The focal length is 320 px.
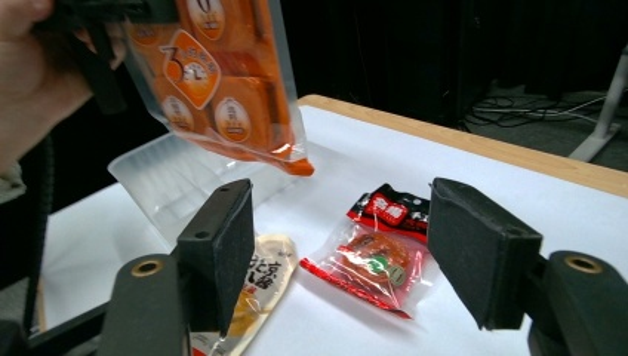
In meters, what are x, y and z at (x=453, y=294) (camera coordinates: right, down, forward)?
(0.121, 0.100, 0.275)

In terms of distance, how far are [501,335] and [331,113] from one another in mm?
465

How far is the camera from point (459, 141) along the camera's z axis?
483 millimetres

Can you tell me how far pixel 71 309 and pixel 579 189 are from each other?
1.851 ft

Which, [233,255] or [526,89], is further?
[526,89]

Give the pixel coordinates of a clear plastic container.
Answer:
[171,178]

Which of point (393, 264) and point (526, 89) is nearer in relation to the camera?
point (393, 264)

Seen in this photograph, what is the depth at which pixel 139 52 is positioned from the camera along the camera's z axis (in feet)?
0.891

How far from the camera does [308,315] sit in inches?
11.27

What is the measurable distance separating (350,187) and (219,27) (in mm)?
258

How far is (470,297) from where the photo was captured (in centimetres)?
7.9

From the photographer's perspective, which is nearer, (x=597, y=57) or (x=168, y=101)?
(x=168, y=101)

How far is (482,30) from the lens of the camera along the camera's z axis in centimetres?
153.8

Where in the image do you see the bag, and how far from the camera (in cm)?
[221, 82], 24.9 cm

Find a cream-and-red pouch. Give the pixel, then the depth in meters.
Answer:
(255,285), 0.310 meters

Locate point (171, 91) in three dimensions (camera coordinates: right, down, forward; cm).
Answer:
(-12.4, -7.6, 28.0)

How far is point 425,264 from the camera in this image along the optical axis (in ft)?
0.995

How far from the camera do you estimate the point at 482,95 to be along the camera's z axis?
1.898 m

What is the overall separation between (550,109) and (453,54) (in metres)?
0.688

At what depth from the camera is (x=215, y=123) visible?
0.897 feet

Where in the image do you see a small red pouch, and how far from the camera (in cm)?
(378, 257), 29.5 cm
